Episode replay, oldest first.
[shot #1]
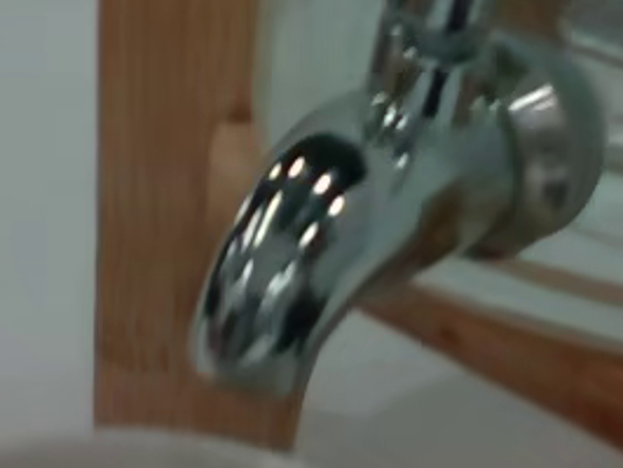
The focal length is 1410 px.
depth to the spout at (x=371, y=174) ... 17.3 cm
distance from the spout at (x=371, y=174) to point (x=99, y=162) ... 12.6 cm
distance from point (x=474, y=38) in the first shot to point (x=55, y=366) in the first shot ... 24.3 cm
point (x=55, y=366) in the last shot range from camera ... 39.0 cm
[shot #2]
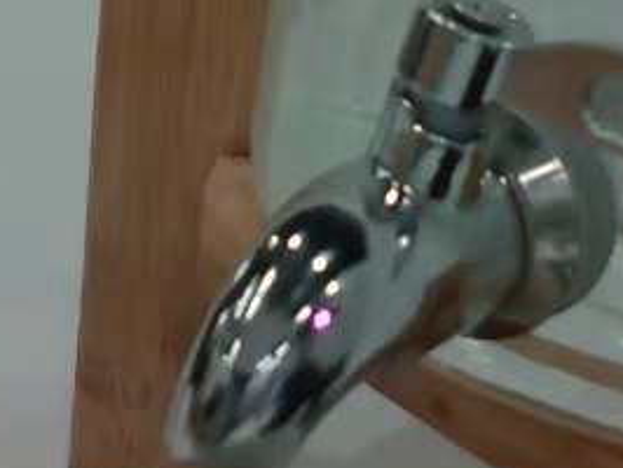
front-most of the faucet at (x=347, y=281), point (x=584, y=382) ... The faucet at (x=347, y=281)
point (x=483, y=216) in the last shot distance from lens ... 17.2 cm
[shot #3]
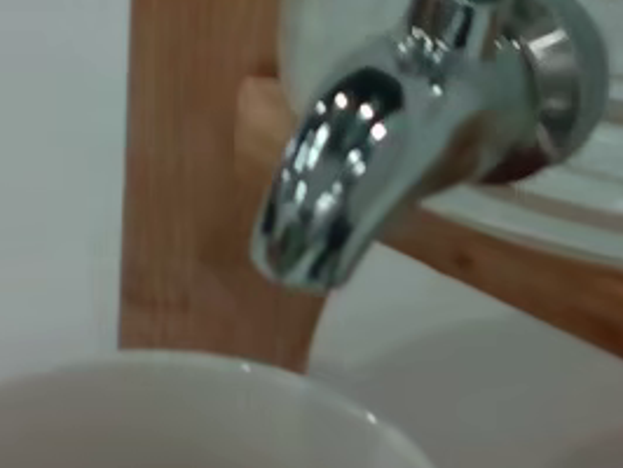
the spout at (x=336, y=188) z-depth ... 19.2 cm
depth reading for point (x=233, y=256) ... 31.7 cm
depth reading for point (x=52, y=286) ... 43.0 cm
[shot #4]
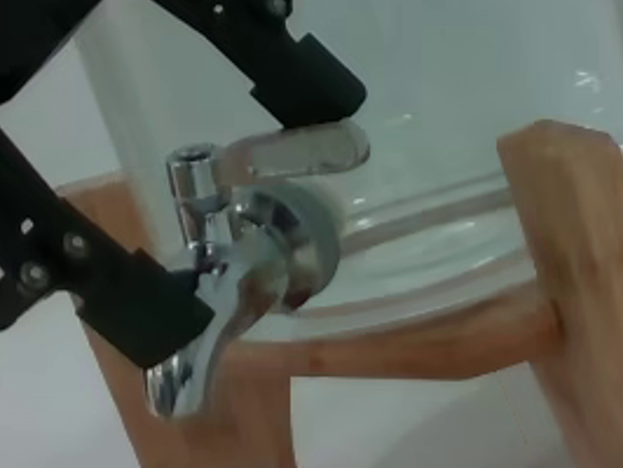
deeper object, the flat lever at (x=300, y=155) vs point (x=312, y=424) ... Point (x=312, y=424)
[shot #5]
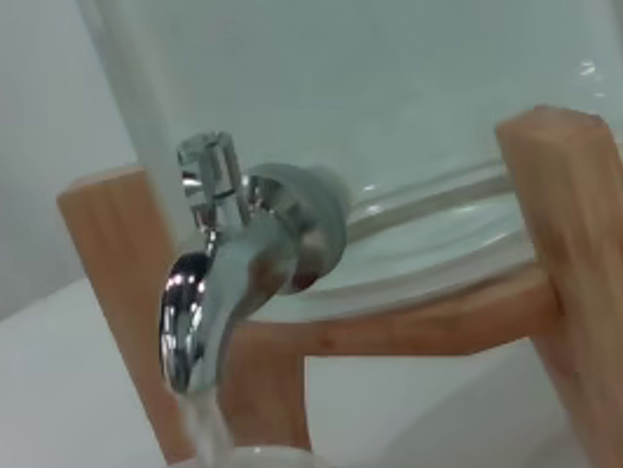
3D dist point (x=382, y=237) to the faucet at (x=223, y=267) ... 5.6 cm
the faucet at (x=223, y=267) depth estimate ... 33.8 cm
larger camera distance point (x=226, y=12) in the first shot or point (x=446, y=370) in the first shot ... Point (x=446, y=370) in the first shot
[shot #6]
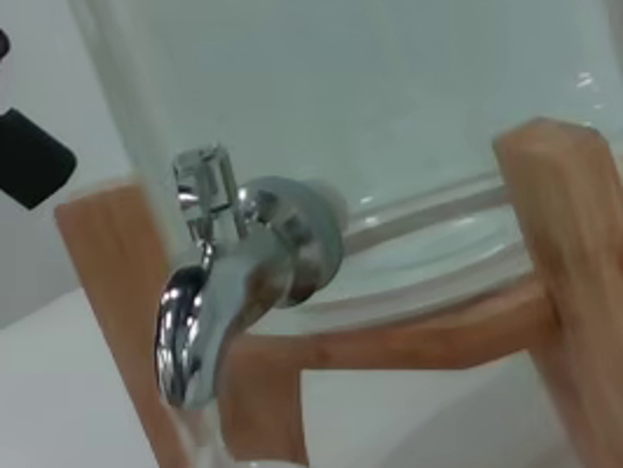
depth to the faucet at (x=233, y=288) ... 33.7 cm
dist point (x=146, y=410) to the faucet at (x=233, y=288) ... 13.2 cm
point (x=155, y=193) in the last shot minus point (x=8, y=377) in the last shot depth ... -40.0 cm
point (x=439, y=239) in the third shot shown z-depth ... 24.7 cm
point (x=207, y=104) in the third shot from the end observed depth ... 35.6 cm
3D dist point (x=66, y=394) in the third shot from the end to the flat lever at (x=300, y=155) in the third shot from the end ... 43.7 cm
